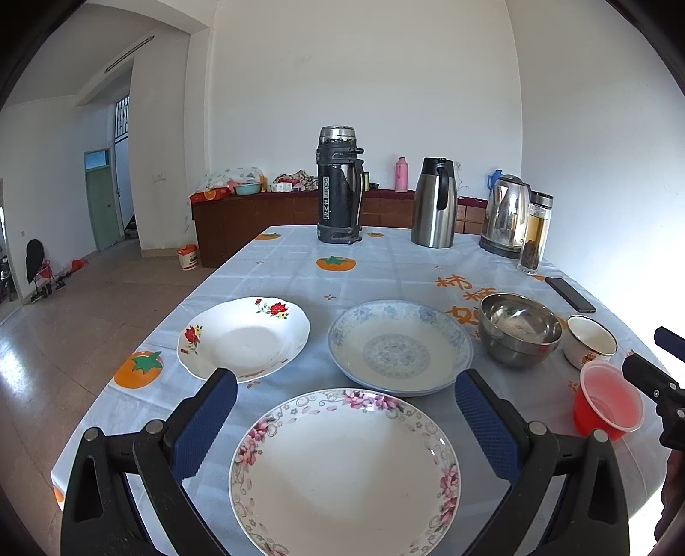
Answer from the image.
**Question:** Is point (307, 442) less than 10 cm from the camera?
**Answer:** Nope

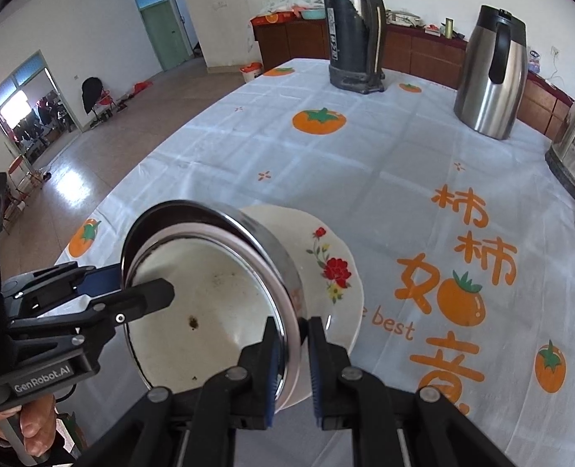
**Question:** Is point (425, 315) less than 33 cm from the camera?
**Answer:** Yep

